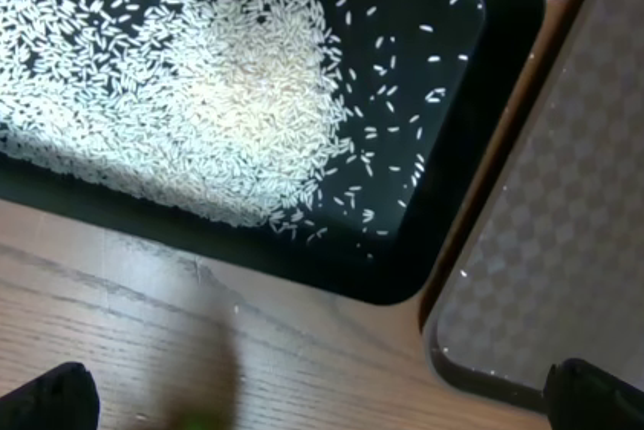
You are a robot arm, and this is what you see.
- How far across, left or right, is the black tray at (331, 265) from the jaws? In millimetres, please.
= 8 right
- How far is the black tray in front of your fingers, counting only the gripper's forward direction? In millimetres, please. Just the number.
= 184
